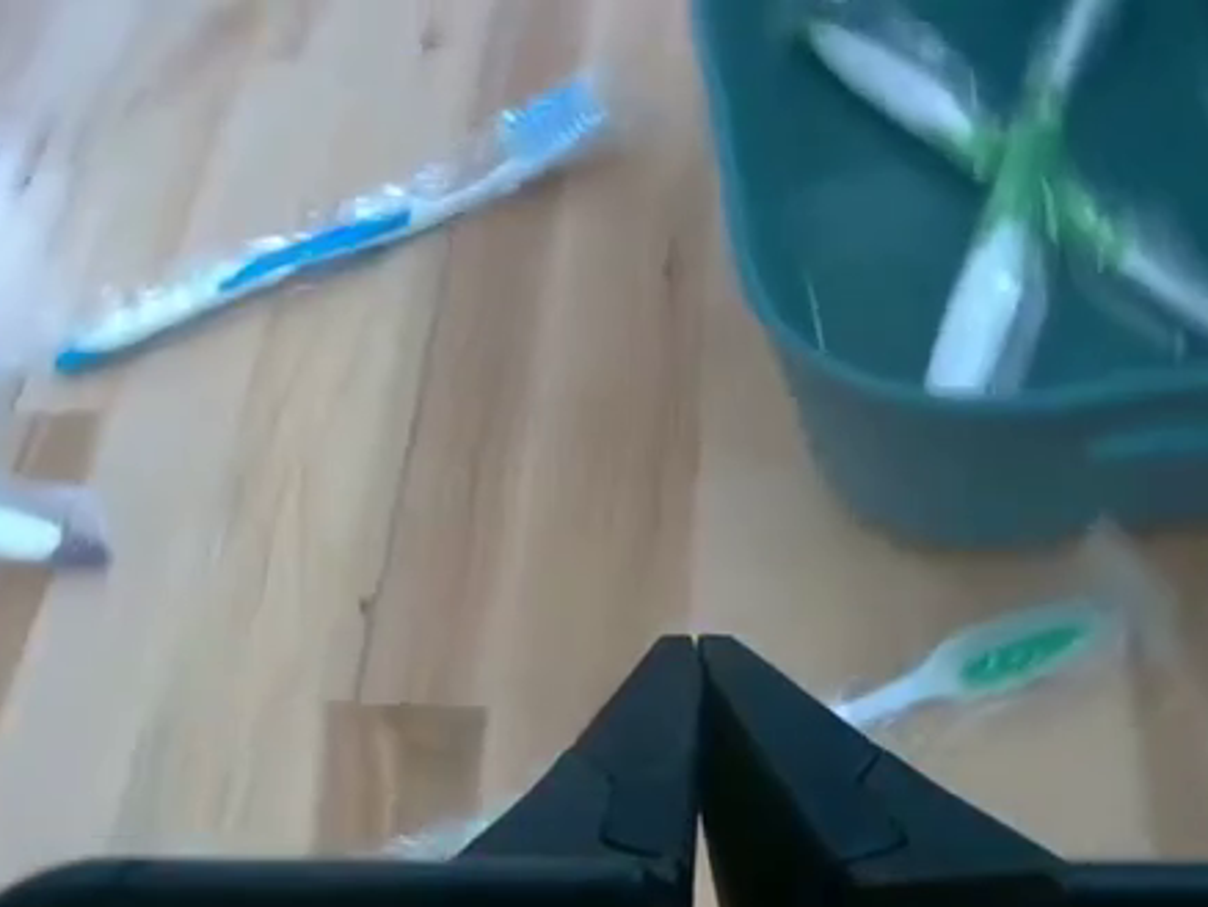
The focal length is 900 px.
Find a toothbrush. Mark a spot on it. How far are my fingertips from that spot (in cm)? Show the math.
Where the fingertips would meet: at (709, 661), depth ≈ 11.0 cm
Toothbrush: at (544, 133), depth ≈ 26.2 cm
Forward = object depth − fingertip depth = 26.2 − 11.0 = 15.2 cm
Right of the fingertips ≈ -3.4 cm
Down from the fingertips ≈ -12.8 cm
Total distance = √(forward² + right² + down²) = √(15.2² + (-3.4)² + (-12.8)²) = 20.2 cm
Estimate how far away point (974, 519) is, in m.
0.167
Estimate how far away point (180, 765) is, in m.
0.208
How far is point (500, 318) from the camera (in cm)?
24.8
